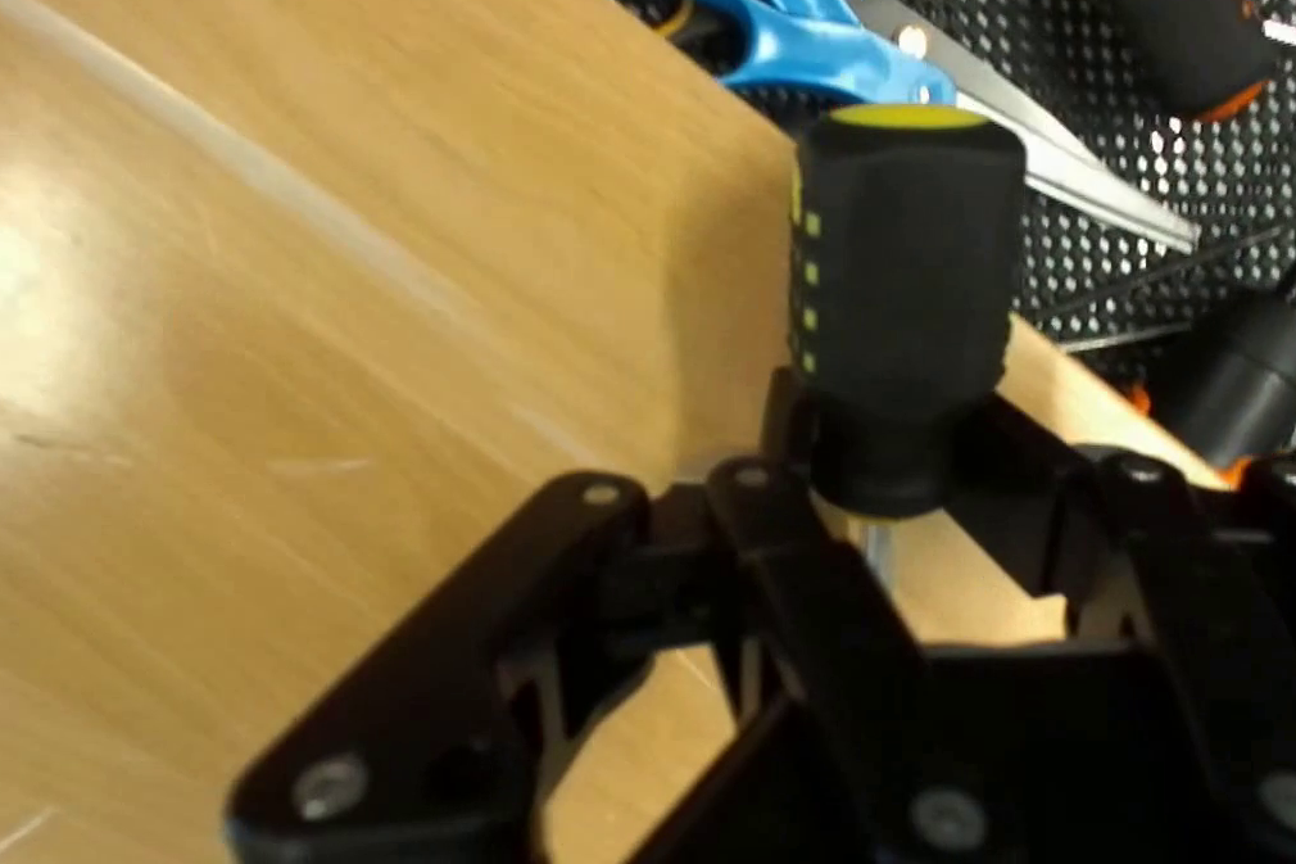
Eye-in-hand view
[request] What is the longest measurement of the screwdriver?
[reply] It measures roughly 2.5 in.
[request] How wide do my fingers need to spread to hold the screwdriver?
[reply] 1.3 in
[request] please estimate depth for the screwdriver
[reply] Roughly 5.3 in from the viewpoint.
